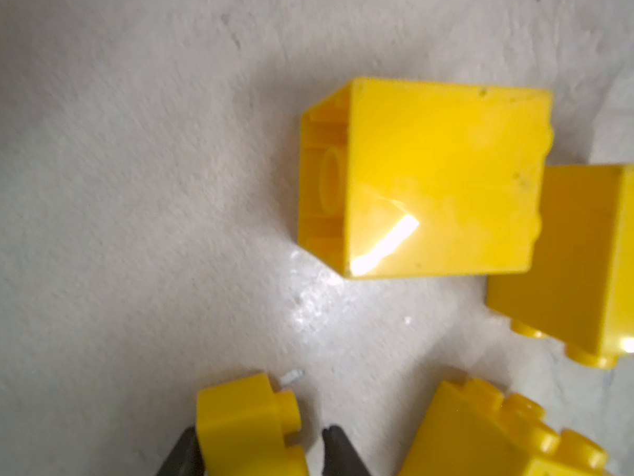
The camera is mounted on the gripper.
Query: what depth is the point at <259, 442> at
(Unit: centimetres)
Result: 8.0 cm.
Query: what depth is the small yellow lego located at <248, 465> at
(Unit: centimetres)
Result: 8.0 cm.
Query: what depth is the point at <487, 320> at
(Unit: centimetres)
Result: 11.5 cm.
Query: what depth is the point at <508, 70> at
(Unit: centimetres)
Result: 10.4 cm.
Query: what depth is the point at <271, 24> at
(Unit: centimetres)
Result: 8.3 cm.
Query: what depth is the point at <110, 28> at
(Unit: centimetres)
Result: 7.2 cm.
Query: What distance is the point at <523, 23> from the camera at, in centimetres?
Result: 10.3 cm.
